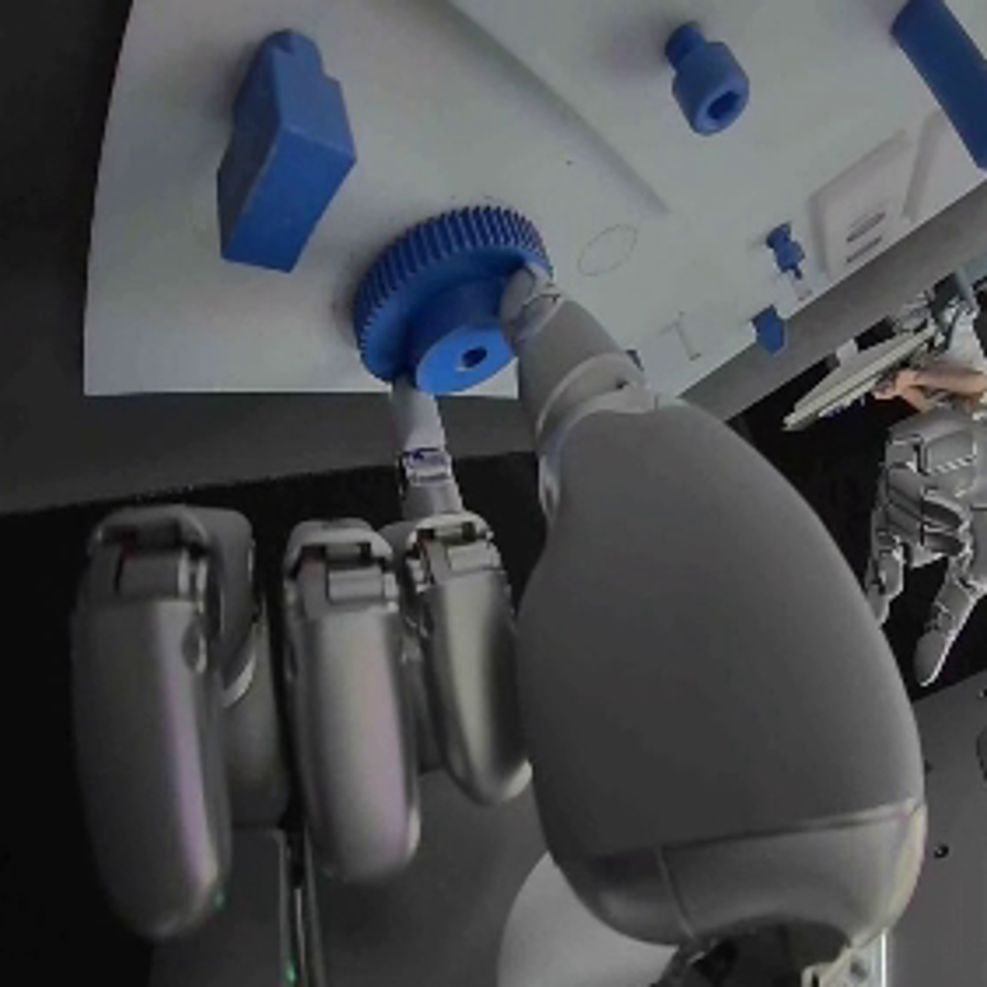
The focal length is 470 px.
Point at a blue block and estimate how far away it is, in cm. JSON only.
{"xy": [285, 145], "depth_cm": 4.9}
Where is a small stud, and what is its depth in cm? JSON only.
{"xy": [708, 75], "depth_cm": 6.8}
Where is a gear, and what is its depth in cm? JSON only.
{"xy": [456, 299], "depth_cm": 11.7}
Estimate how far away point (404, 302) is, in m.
0.113
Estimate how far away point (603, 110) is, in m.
0.086
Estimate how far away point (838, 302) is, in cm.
38.7
